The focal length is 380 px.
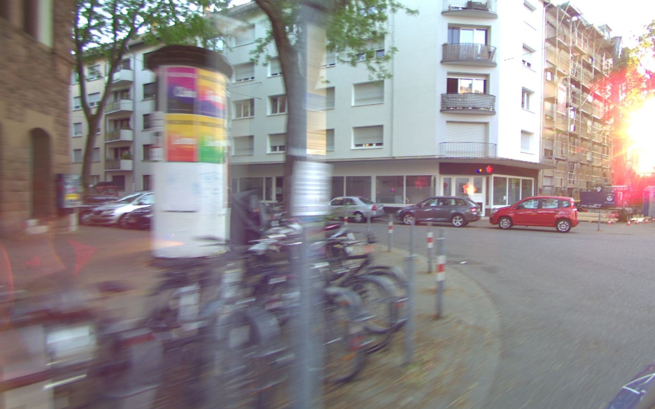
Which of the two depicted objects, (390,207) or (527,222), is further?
(390,207)

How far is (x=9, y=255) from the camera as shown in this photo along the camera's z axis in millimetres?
7567

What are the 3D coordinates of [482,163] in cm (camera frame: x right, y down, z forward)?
(920, -235, 2258)

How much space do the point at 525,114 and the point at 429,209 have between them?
11.5 m

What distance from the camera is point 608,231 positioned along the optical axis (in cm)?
1613

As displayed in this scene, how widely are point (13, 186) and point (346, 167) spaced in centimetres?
1812

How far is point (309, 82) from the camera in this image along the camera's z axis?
2.12 metres

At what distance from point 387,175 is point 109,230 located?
17735mm

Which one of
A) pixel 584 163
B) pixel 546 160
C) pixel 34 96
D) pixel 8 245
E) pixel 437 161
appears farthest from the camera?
pixel 584 163

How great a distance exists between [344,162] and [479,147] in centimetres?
832

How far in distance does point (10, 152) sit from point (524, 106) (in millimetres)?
26259

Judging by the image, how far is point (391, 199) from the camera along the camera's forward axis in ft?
78.2

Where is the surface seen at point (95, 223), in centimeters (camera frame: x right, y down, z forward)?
(-946, 74, 1562)

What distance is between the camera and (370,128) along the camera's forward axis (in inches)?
965

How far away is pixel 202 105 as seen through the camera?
7108mm

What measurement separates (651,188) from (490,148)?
1598cm

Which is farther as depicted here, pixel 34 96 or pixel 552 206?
pixel 552 206

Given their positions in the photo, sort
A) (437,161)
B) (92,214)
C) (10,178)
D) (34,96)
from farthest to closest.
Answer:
1. (437,161)
2. (92,214)
3. (34,96)
4. (10,178)

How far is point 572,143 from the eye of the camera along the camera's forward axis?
30021 mm

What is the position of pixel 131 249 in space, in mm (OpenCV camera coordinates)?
(-4580, 1015, 8941)

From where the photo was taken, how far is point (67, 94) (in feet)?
40.4

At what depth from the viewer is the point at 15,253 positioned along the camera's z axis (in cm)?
784
